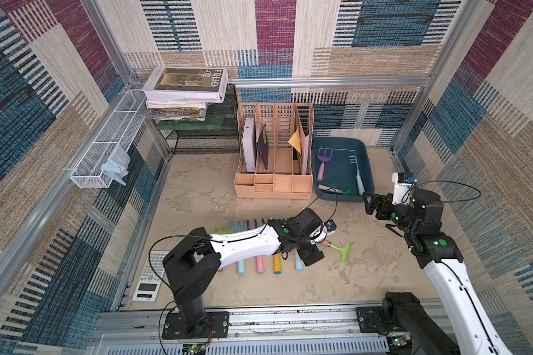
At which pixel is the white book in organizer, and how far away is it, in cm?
(248, 138), 98.8 cm
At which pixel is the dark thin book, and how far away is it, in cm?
(262, 140), 112.7 cm
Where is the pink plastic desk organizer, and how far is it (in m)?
(286, 179), 1.025 m
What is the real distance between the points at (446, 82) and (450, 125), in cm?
16.6
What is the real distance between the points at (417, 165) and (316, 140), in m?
0.47
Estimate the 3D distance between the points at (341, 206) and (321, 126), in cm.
40.4
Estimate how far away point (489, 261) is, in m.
0.74
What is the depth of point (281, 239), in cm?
59.0
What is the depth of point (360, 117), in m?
1.14
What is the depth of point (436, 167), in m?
0.98
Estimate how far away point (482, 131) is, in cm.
75.3
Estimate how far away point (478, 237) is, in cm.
78.3
